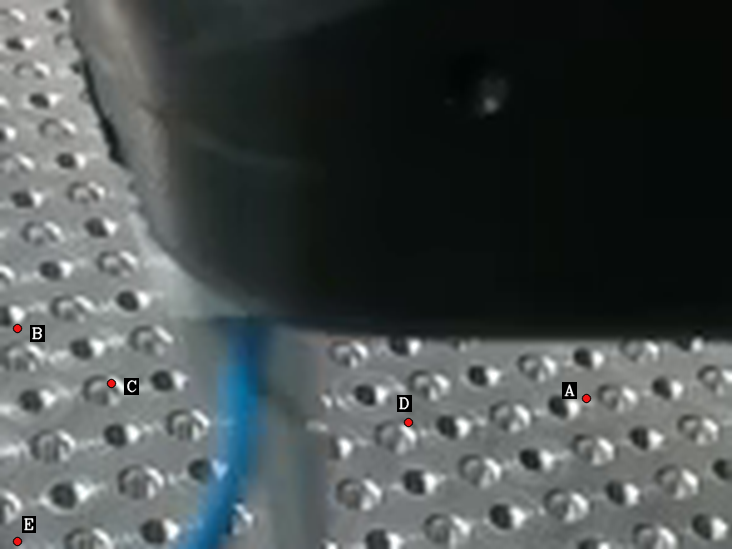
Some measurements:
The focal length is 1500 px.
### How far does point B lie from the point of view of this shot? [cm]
33.9 cm.

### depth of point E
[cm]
29.0 cm.

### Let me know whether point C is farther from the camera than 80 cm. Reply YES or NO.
NO

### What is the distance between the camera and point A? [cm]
It's roughly 34.5 cm from the lens.

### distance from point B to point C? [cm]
They're about 2.6 cm apart.

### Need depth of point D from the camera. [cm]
Close to 33.1 cm.

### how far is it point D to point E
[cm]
About 8.9 cm apart.

